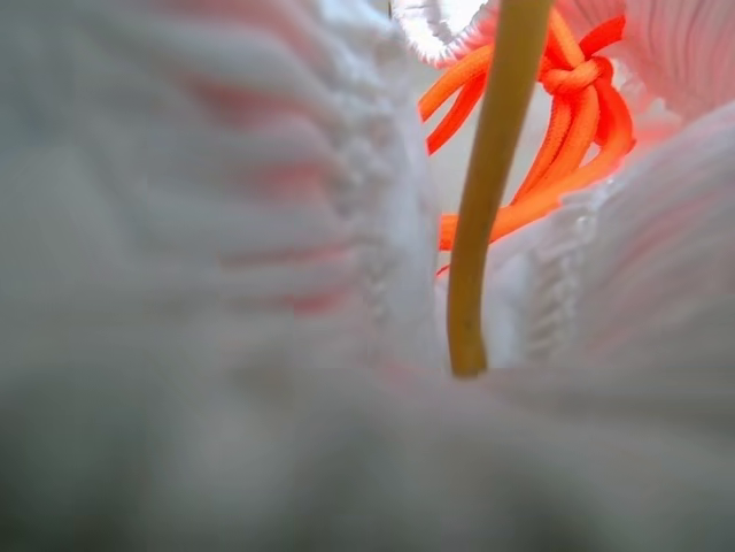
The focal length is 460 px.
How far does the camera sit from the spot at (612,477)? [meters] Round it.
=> approximately 0.06 meters
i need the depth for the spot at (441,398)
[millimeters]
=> approximately 73 millimeters
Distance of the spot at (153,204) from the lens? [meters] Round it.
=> approximately 0.08 meters
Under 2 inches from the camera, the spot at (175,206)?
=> no
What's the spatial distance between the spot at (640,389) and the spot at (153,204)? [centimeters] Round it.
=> approximately 9 centimeters
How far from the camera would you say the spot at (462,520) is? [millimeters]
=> approximately 61 millimeters
